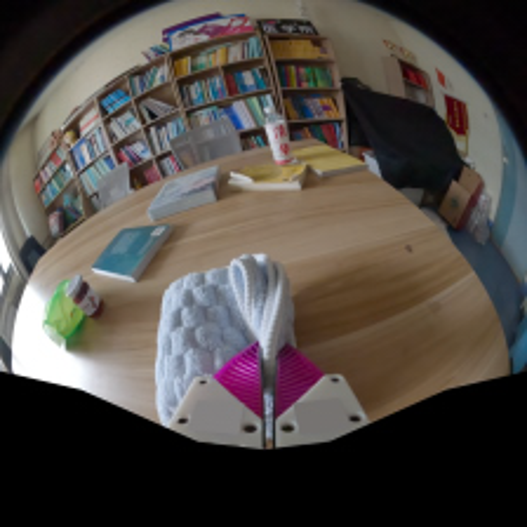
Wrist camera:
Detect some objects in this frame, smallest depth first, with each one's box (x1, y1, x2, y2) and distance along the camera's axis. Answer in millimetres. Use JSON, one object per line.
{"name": "teal book", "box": [92, 224, 172, 282], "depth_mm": 427}
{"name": "white plastic bottle", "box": [264, 106, 294, 165], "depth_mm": 506}
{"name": "thick gray book", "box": [148, 167, 219, 221], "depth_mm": 532}
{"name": "open yellow book", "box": [228, 162, 308, 191], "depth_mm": 545}
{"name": "open yellow book", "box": [294, 146, 367, 176], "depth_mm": 577}
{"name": "gray chair", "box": [169, 118, 242, 169], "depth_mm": 1232}
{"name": "gray chair", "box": [99, 162, 134, 209], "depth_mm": 1549}

